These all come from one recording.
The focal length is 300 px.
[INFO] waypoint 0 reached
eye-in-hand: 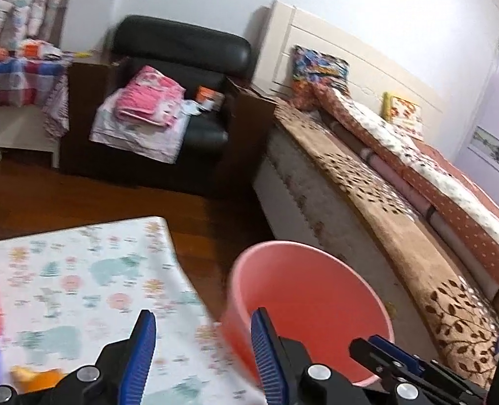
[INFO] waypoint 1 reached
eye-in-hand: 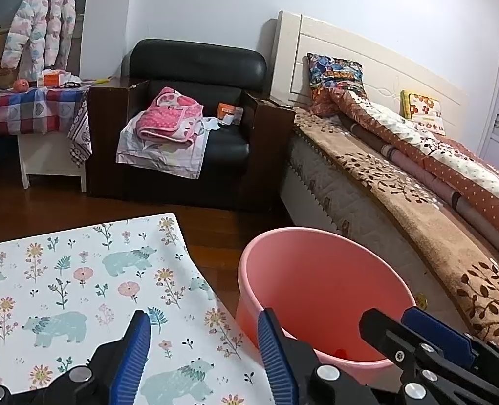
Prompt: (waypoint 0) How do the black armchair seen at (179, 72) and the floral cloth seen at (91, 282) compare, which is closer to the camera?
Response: The floral cloth.

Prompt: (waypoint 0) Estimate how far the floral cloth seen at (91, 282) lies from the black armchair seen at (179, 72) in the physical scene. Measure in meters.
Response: 1.49 m.

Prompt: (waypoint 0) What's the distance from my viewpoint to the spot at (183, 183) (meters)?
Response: 1.37 m.

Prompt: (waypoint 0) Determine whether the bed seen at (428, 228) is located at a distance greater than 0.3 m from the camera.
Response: Yes.

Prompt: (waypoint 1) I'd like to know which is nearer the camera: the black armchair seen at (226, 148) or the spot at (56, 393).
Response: The spot at (56, 393).

